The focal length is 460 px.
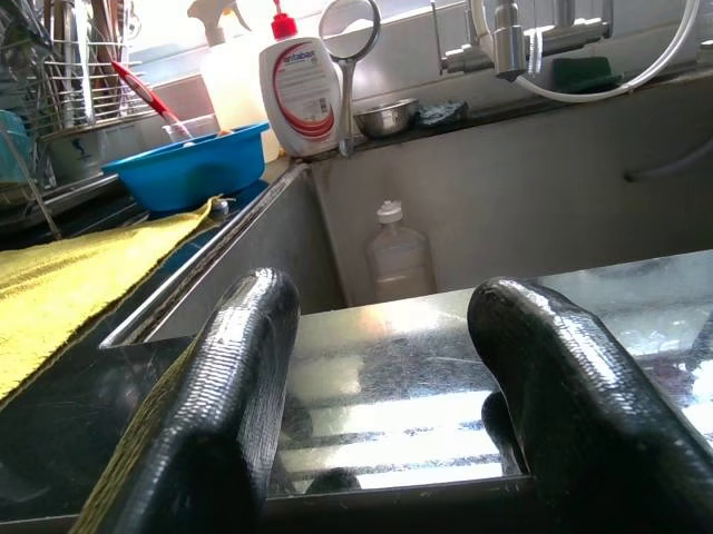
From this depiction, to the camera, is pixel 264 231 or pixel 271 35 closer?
pixel 264 231

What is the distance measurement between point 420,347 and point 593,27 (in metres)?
0.519

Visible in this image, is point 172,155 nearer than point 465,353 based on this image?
No

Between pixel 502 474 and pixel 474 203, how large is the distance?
0.509 m

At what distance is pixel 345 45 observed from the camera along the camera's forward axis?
54.4 centimetres

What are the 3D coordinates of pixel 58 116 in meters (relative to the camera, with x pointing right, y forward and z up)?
(-0.310, 0.453, 0.154)

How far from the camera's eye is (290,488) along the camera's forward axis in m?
0.089

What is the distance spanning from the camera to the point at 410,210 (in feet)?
1.894

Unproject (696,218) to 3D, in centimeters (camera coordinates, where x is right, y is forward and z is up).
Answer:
(40.9, 54.8, 6.0)

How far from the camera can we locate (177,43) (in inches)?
22.70

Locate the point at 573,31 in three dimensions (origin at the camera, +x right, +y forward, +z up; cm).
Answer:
(23.1, 49.0, 25.9)

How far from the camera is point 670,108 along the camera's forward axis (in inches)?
19.78

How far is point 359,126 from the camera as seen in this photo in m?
0.552

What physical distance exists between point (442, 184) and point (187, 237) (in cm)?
33.7

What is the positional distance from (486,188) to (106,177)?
478 mm

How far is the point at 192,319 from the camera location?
0.795 ft

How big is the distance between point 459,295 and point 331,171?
0.441m

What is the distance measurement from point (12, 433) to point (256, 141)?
34.5 cm

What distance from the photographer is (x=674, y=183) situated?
1.752ft

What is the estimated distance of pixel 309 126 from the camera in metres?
0.538

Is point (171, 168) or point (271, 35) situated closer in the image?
point (171, 168)

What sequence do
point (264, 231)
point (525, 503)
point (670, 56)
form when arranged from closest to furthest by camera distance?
1. point (525, 503)
2. point (264, 231)
3. point (670, 56)

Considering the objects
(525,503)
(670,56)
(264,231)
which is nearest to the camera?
(525,503)
